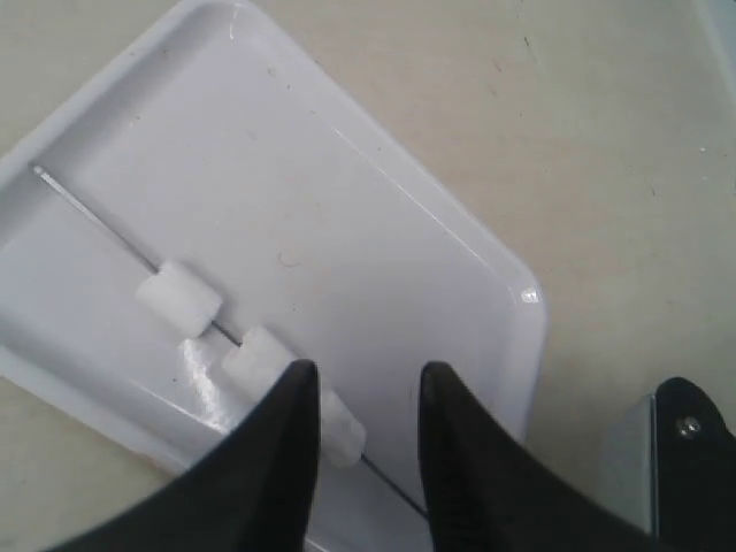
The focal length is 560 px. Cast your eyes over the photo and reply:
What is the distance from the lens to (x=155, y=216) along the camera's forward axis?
220 millimetres

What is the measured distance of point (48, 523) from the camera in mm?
172

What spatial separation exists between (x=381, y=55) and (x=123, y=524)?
0.313m

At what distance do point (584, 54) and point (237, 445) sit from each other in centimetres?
52.2

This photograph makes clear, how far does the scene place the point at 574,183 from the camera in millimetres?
431

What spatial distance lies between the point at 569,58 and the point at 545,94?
0.239 feet

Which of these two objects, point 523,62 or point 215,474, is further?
point 523,62

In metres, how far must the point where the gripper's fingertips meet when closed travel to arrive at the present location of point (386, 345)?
0.150

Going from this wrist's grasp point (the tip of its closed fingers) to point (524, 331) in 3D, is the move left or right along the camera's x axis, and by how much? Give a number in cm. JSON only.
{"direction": "right", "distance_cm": 9.0}

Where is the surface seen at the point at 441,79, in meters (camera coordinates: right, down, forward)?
(0.048, -0.110, 0.367)

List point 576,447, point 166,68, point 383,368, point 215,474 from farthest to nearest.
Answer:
point 576,447 → point 383,368 → point 166,68 → point 215,474

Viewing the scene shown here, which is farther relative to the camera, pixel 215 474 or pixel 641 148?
pixel 641 148

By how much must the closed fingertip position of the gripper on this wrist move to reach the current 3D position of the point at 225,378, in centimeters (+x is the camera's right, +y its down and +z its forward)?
(-5.5, 1.7, 9.7)

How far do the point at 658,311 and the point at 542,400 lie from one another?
17.8 centimetres

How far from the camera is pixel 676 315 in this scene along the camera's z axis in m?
0.466

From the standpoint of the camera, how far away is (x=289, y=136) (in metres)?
0.271

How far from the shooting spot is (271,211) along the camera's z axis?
0.828 ft

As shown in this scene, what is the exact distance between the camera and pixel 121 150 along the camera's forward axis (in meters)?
0.219

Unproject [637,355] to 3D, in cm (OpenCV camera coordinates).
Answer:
(19.4, 7.6, 40.9)

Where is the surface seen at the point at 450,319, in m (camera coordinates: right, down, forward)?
(0.045, 0.037, 0.301)

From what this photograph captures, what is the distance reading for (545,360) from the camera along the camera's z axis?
1.130 ft

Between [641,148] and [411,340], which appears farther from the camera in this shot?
[641,148]

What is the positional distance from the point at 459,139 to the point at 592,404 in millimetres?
187

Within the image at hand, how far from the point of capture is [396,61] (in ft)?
1.129

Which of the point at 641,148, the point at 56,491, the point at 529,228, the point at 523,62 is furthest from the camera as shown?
the point at 641,148

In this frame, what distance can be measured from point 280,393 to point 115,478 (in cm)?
12.0

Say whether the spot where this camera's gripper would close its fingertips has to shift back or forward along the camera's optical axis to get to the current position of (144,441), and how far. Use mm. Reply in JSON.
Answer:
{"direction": "forward", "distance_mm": 67}
